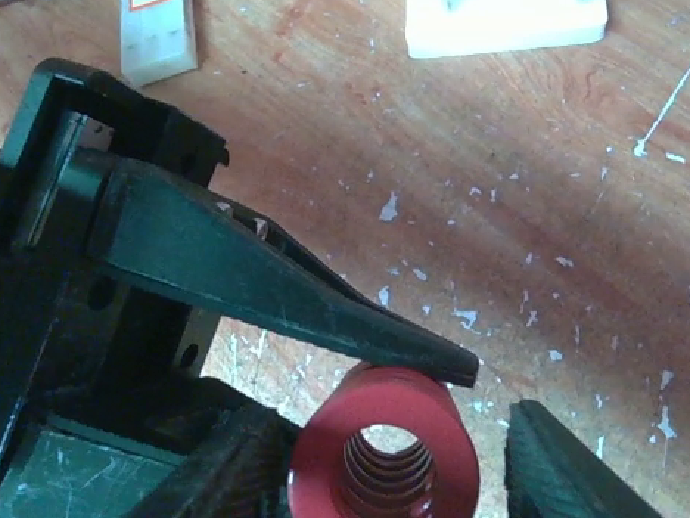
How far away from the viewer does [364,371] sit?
0.356 ft

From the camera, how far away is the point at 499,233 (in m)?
0.31

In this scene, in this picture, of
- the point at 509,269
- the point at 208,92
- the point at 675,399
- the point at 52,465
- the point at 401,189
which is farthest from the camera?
the point at 208,92

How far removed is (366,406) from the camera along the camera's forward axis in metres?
0.09

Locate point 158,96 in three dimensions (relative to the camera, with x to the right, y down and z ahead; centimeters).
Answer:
(-12.9, -11.3, 40.4)

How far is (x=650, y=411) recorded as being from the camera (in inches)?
10.23

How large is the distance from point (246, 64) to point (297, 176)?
0.327 feet

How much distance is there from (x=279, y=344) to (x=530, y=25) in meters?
0.24

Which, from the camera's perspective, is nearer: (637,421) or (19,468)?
(19,468)

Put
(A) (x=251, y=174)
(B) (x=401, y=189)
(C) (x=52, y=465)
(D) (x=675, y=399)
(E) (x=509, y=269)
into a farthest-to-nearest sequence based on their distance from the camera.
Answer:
(A) (x=251, y=174) → (B) (x=401, y=189) → (E) (x=509, y=269) → (D) (x=675, y=399) → (C) (x=52, y=465)

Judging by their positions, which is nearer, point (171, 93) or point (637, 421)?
point (637, 421)

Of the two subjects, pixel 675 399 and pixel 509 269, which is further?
pixel 509 269

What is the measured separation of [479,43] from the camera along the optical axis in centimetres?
34.1

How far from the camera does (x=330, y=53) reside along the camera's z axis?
1.238 ft

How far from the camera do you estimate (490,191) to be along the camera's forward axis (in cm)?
31.6

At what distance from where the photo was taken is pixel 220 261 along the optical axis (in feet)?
0.36

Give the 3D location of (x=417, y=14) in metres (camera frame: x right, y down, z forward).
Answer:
(0.046, -0.153, 0.349)

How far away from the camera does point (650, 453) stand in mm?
254

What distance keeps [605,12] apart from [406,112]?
13.0 cm

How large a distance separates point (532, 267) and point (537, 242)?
0.047 ft

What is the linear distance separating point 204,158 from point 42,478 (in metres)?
0.09

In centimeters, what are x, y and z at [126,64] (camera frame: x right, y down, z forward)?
(-14.9, -13.3, 39.5)

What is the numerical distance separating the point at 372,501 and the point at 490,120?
274mm
